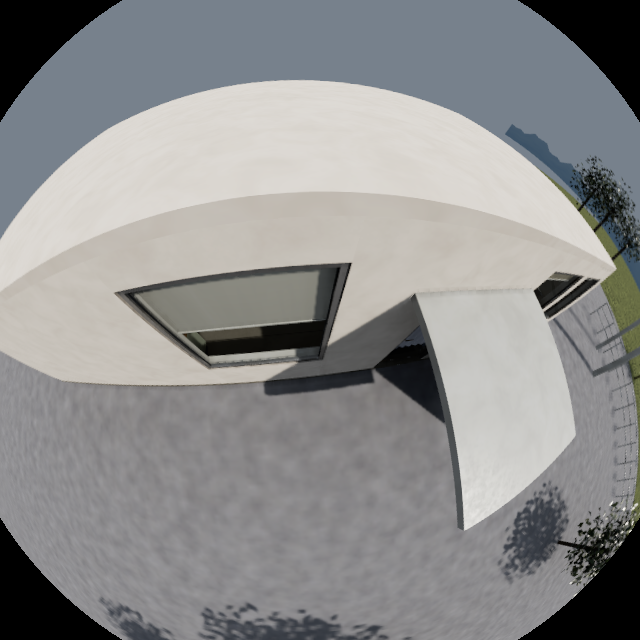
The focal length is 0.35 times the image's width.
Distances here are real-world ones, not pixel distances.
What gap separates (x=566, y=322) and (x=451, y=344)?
8.737m

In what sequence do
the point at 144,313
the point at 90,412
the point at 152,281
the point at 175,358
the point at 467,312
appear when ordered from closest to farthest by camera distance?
the point at 152,281 → the point at 144,313 → the point at 467,312 → the point at 175,358 → the point at 90,412

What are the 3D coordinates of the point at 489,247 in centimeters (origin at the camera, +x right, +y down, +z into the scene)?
(108.3, -46.3, 111.5)

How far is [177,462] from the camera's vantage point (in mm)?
2668

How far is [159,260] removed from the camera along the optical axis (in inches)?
34.53

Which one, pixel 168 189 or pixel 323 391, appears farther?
pixel 323 391

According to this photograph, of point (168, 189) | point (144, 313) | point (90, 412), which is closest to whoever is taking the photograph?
point (168, 189)

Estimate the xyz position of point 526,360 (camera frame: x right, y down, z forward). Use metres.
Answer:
(1.779, 0.349, 1.358)

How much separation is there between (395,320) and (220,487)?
346.7cm

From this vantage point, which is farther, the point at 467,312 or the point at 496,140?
the point at 496,140

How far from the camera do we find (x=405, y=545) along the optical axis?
2.254 meters

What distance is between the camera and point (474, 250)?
44.84 inches

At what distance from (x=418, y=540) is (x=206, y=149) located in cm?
548.5

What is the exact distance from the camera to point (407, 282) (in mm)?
1400

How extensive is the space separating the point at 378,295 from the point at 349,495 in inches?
121.92

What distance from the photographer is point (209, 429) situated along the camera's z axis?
3.008m

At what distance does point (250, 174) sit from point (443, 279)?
135.9 centimetres

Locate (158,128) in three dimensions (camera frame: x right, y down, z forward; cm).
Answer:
(-184.4, -218.6, 143.9)

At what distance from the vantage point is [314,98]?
6.205 feet

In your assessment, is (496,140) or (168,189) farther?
(496,140)

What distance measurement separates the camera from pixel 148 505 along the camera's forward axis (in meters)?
2.162

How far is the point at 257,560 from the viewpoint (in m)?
2.033

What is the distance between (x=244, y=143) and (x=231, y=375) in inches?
108.54
